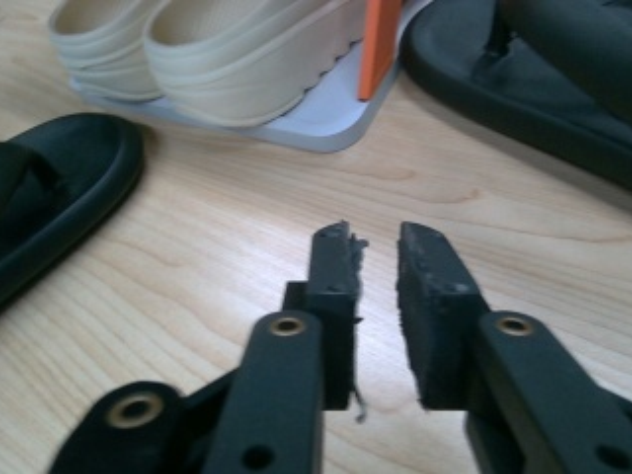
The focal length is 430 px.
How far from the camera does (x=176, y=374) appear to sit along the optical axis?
0.624ft

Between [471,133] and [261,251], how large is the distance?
125 millimetres

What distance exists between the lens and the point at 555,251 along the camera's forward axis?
17.5cm

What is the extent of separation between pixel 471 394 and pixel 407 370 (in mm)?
94

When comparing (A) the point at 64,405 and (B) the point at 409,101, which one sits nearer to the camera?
(A) the point at 64,405

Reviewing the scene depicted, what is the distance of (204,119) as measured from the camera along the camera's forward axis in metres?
0.238

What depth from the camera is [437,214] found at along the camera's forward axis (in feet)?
0.654

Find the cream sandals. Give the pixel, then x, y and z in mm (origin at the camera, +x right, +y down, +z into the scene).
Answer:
[210, 46], at (-50, -92, 209)

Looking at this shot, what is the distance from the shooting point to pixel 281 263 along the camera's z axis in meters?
0.207

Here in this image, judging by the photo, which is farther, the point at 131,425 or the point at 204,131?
the point at 204,131

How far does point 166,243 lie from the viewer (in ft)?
0.764

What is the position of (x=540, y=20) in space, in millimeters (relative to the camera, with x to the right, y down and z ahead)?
(91, -88, 168)

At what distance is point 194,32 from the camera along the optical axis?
0.254m

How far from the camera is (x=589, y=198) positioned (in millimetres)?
184

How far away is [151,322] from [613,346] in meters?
0.196

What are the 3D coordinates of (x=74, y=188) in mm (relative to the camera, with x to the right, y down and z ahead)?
(-134, -27, 247)

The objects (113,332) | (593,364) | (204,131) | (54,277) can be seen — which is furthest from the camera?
(204,131)
